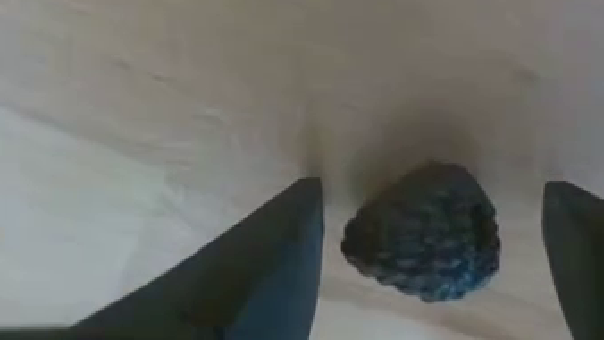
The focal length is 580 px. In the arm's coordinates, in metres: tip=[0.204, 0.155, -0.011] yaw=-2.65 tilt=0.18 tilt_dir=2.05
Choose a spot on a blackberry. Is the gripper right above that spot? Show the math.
Blackberry: at (424, 229)
Spot straight below the gripper: (447, 204)
Offset right in the picture ~ -0.005 m
Offset up in the picture ~ 0.001 m
Picture right, in the arm's axes = (cos(yaw), sin(yaw)) = (cos(-2.65), sin(-2.65)) = (-0.882, -0.472)
Picture up, in the arm's axes = (-sin(yaw), cos(yaw)) = (0.472, -0.882)
Move = offset right * picture right + offset up * picture up = -0.005 * (-0.882, -0.472) + 0.001 * (0.472, -0.882) = (0.005, 0.001) m
Target = tip + move = (0.204, 0.155) + (0.005, 0.001) = (0.209, 0.156) m
Length of the move = sqrt(0.005**2 + 0.001**2) = 0.005 m
Lined up (within 0.02 m)? 0.005 < 0.02, so yes
